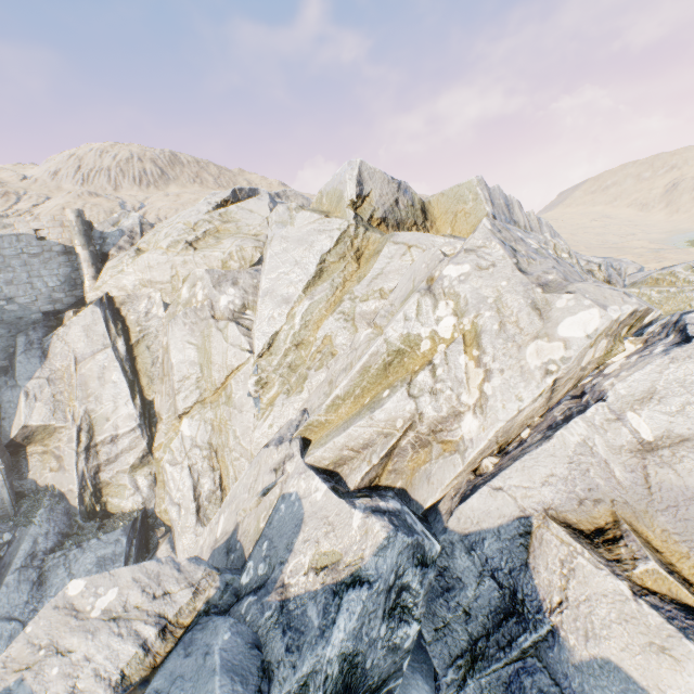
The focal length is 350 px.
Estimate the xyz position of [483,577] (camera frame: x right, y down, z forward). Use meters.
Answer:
(2.24, 3.79, 5.71)

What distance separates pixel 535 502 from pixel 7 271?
3003 centimetres

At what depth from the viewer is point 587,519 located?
5270mm

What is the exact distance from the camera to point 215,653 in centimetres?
571

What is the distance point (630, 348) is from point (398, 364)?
489 centimetres

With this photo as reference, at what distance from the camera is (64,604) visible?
7.48 metres

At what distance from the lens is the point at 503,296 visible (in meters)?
7.83

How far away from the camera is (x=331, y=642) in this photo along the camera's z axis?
485 centimetres

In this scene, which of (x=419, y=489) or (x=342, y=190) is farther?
(x=342, y=190)

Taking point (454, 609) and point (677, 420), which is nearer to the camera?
point (677, 420)

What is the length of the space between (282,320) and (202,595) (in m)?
10.1

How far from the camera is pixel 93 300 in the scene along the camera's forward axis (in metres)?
23.1

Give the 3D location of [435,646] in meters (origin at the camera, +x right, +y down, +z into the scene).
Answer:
(1.47, 5.00, 5.79)

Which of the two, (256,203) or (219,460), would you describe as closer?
(219,460)

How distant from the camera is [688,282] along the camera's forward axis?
12.3 meters

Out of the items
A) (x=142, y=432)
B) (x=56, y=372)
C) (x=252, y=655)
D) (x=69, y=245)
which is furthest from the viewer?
(x=69, y=245)

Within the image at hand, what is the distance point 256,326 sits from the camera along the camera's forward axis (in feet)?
51.0

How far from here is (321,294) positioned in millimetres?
15320

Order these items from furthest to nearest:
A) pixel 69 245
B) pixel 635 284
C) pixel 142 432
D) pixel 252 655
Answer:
pixel 69 245 → pixel 142 432 → pixel 635 284 → pixel 252 655

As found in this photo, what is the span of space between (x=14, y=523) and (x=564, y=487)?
1070 inches

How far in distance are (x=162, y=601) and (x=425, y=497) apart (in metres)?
6.03

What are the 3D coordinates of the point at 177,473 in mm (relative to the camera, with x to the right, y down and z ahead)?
(-8031, 5979, 16422)

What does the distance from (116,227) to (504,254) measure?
28.0m
